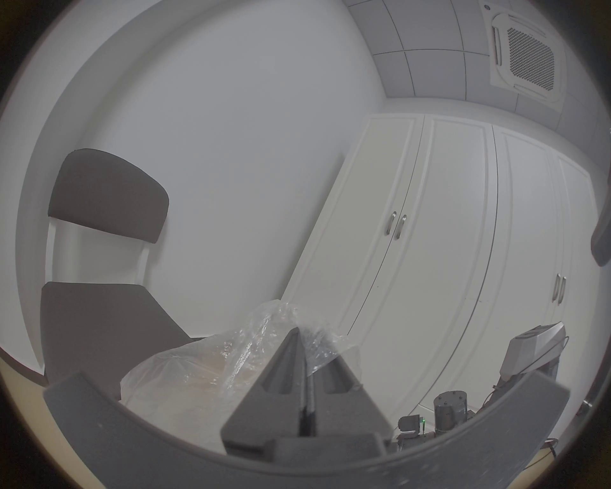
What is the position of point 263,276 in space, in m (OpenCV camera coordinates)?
(-0.262, 0.196, 1.012)

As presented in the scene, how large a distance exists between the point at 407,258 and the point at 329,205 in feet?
1.53

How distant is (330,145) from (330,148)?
21 mm

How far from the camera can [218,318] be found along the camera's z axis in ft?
2.75

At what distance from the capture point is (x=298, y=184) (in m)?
0.96

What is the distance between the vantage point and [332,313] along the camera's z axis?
690 millimetres

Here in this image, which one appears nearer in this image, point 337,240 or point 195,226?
point 195,226

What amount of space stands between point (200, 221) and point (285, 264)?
2.045ft

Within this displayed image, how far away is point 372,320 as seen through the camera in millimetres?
590

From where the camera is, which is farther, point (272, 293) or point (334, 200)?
point (272, 293)

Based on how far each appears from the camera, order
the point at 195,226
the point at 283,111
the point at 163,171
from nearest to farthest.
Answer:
1. the point at 163,171
2. the point at 195,226
3. the point at 283,111

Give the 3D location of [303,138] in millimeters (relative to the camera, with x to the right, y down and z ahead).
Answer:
(-13, -630, 867)

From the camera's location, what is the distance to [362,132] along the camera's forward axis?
0.87 meters

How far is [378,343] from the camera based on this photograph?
1.802ft

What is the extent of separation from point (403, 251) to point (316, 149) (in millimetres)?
809

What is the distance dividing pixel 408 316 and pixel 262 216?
816 millimetres

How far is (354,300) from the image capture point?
65.4 centimetres

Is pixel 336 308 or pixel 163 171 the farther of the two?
pixel 336 308

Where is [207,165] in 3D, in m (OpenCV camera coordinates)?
(-0.398, -0.323, 0.569)

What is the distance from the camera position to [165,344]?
0.952ft

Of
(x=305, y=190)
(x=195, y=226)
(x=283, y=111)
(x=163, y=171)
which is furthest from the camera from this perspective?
(x=305, y=190)

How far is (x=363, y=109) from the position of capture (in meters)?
1.19

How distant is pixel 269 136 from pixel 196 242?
23.96 inches
